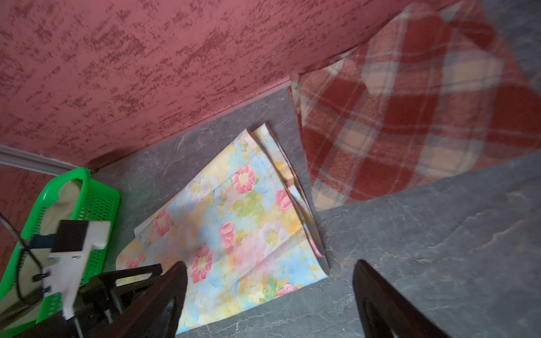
> distance gripper fingertips→the cloth @ (419, 108)?
A) 0.146 meters B) 0.244 meters C) 0.408 meters D) 0.087 meters
B
